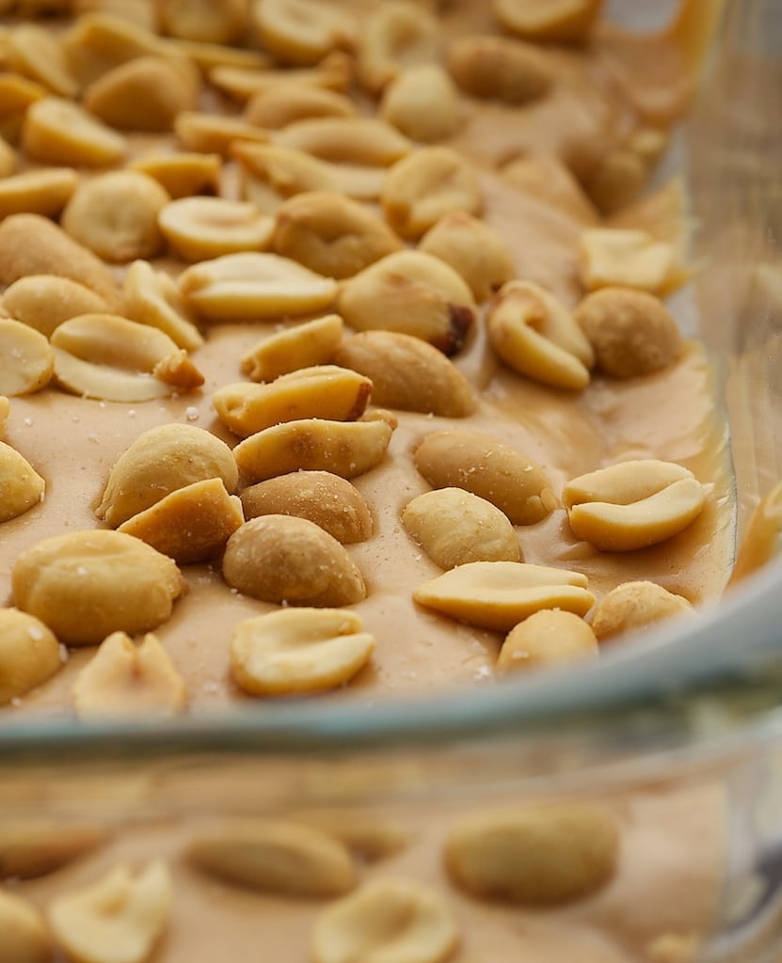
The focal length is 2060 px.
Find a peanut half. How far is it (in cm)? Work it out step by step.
Pixel: (632, 504)
Edge pixels: (567, 513), (705, 493)
Span in the image = sqrt((705 - 567)**2 + (513 - 493)**2) = 139 px
Actual span ~ 1.3 cm
Depth = focal length * actual span / span in the image = 2060 * 1.3 / 139 = 19.3 cm
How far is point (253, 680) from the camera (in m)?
0.17
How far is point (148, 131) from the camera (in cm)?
25.5
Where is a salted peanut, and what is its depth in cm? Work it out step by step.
Pixel: (503, 592)
Edge pixels: (413, 594), (590, 592)
Span in the image = sqrt((590 - 413)**2 + (594 - 592)**2) = 177 px
Actual span ~ 1.5 cm
Depth = focal length * actual span / span in the image = 2060 * 1.5 / 177 = 17.5 cm
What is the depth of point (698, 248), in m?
0.25
